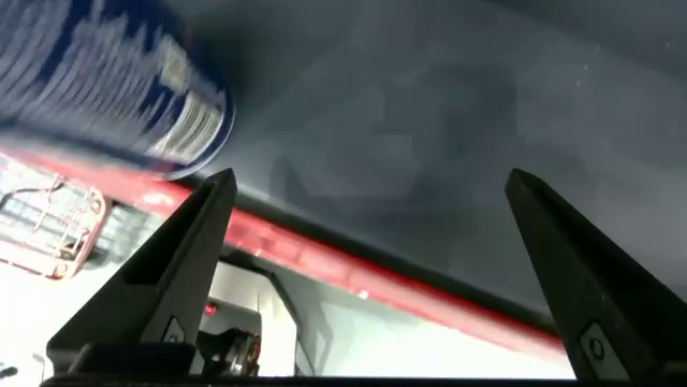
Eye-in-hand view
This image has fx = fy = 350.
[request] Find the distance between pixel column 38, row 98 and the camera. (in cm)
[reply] approximately 8.7 centimeters
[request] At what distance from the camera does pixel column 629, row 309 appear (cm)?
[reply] approximately 7.2 centimeters
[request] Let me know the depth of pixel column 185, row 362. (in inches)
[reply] approximately 2.5 inches
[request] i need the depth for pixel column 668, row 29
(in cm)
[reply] approximately 19.5 centimeters
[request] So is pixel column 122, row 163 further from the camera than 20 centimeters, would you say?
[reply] no
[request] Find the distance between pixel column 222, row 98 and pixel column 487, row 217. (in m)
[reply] approximately 0.143 meters
